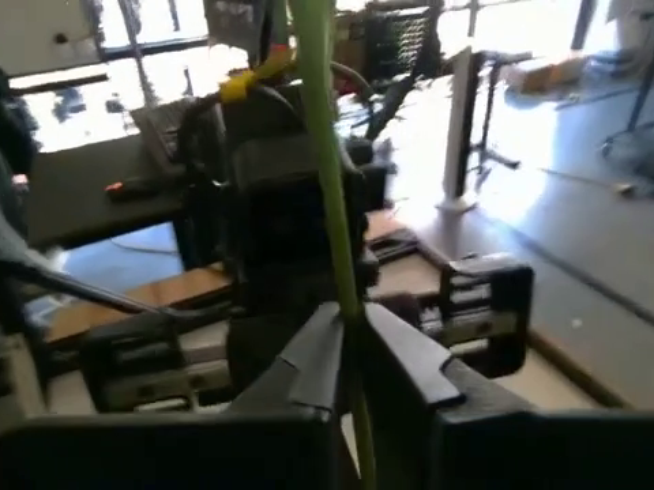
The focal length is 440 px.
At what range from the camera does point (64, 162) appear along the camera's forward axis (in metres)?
1.379

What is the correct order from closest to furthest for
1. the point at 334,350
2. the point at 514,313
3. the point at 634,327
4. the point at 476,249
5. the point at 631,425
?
the point at 631,425, the point at 334,350, the point at 514,313, the point at 634,327, the point at 476,249

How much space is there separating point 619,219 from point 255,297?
3.043 metres

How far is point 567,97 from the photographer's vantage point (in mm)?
4610

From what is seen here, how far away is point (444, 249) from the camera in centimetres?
252.7

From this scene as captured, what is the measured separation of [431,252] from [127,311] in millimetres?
601

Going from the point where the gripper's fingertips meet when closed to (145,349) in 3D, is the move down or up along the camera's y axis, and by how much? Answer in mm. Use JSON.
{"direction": "down", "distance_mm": 22}

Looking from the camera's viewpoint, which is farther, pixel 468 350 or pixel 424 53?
pixel 424 53

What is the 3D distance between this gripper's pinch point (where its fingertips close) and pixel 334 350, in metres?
0.032

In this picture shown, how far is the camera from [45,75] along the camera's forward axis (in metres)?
2.826

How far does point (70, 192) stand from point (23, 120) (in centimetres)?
59.5

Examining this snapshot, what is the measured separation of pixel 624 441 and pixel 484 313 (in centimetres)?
16.8

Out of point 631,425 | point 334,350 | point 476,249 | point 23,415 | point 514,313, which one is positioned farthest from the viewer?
point 476,249

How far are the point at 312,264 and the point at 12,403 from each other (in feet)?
2.455

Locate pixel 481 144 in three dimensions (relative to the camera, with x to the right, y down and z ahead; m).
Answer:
(1.226, -0.796, 3.543)

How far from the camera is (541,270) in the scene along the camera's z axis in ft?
7.540

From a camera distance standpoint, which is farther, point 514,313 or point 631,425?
point 514,313

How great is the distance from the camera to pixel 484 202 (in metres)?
2.969

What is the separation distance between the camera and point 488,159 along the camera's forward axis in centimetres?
352.1

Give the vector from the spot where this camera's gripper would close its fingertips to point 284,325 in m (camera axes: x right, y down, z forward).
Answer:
(-0.024, 0.012, 0.059)

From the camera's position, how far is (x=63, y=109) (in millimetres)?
2945

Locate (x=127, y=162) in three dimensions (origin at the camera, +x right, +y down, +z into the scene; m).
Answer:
(-0.604, -0.249, 1.321)

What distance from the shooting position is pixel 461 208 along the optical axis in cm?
285.6

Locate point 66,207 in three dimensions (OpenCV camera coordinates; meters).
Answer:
(-0.671, -0.096, 1.115)

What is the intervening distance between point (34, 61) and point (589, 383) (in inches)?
132.87

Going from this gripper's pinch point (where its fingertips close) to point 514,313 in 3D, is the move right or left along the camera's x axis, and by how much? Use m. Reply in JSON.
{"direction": "right", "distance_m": 0.074}

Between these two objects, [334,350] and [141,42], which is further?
[141,42]
